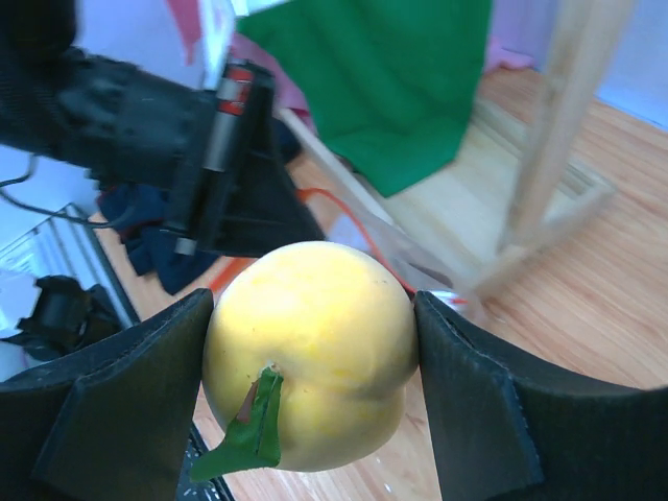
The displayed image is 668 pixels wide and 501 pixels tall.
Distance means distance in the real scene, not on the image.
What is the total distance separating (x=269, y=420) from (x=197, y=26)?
0.53 metres

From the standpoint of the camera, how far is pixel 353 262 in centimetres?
13.7

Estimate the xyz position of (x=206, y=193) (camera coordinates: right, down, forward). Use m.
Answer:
(-0.066, -0.029, 0.215)

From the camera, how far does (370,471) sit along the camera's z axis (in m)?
0.42

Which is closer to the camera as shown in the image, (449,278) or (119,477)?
(119,477)

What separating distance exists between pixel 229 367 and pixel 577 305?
0.46m

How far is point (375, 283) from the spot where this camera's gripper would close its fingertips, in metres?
0.03

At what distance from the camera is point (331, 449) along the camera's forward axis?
0.385 ft

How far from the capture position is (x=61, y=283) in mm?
465

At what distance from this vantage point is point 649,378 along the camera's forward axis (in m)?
0.41

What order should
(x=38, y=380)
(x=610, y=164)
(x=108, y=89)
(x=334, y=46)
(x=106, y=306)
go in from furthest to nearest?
1. (x=106, y=306)
2. (x=610, y=164)
3. (x=334, y=46)
4. (x=108, y=89)
5. (x=38, y=380)

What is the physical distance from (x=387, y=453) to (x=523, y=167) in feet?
1.03

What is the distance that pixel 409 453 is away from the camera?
16.55 inches

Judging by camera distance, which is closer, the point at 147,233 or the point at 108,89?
the point at 108,89

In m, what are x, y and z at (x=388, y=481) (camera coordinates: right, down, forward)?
(0.059, 0.239, 0.413)

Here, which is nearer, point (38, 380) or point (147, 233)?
point (38, 380)

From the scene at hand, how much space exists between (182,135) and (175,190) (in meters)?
0.03

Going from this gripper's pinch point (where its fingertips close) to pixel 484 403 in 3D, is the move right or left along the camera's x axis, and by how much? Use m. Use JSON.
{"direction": "right", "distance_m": 0.037}

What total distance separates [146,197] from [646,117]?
2.358ft

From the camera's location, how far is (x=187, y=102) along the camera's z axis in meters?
0.20

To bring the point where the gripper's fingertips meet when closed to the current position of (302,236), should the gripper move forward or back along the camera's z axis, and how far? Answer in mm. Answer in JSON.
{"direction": "forward", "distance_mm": 110}

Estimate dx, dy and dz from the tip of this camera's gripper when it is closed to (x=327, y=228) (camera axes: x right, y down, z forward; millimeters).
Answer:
(1, -48, 434)

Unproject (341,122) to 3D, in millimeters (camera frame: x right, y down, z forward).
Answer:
(15, -172, 556)

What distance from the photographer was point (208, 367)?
12.5cm

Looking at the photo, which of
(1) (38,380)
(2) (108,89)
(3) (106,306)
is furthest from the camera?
(3) (106,306)

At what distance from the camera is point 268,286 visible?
0.409 feet

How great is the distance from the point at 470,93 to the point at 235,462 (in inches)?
22.90
